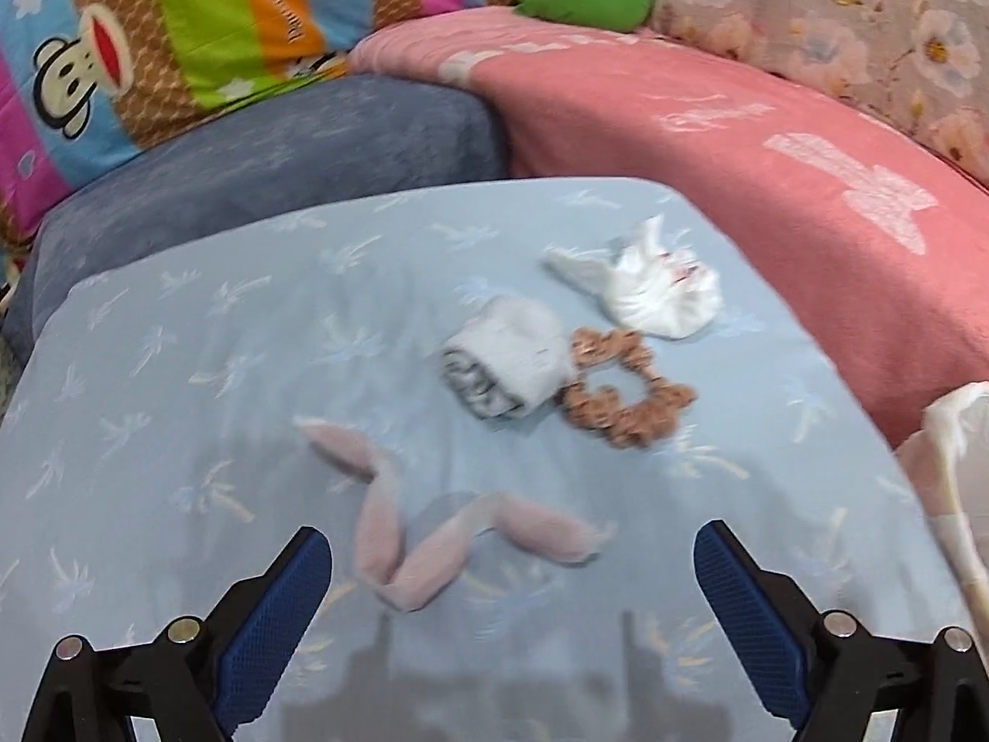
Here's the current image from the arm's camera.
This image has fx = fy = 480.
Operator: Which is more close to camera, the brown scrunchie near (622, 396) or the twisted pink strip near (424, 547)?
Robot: the twisted pink strip
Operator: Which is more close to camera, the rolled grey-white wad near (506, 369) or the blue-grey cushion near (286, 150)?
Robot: the rolled grey-white wad
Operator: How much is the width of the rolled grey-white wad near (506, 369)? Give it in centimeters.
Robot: 6.4 cm
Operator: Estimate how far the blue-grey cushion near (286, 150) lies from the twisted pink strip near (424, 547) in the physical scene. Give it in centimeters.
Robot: 57.8 cm
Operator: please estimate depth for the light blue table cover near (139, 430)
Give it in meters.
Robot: 0.233 m
